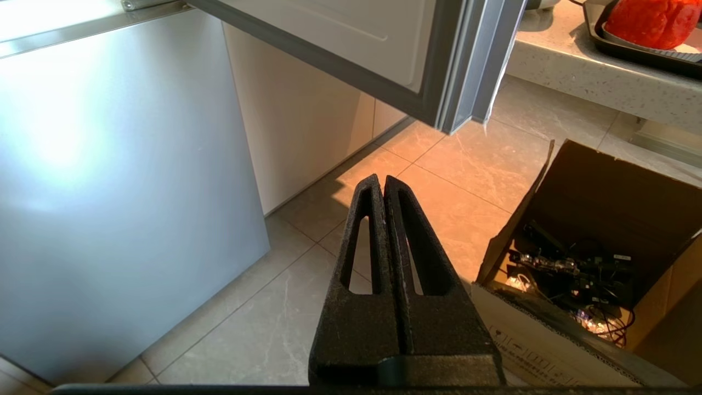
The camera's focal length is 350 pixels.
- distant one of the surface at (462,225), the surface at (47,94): the surface at (462,225)
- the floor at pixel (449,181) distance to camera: 1435 millimetres
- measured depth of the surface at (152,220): 760 millimetres
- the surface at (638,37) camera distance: 371 millimetres
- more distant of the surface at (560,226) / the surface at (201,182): the surface at (560,226)
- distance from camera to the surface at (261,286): 1095 millimetres
